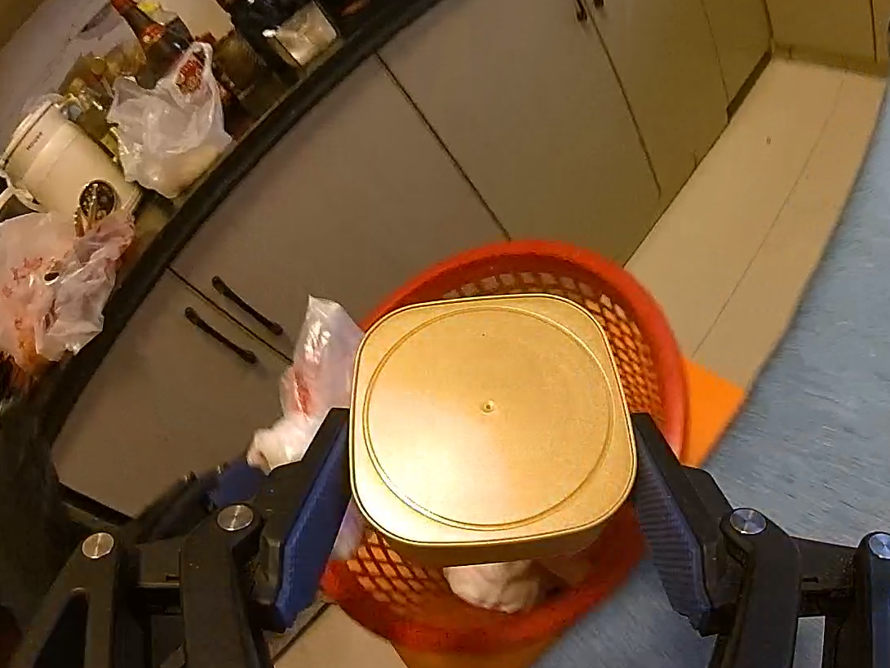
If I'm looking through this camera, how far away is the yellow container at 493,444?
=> 4.1 inches.
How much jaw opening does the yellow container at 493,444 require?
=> 2.4 inches.
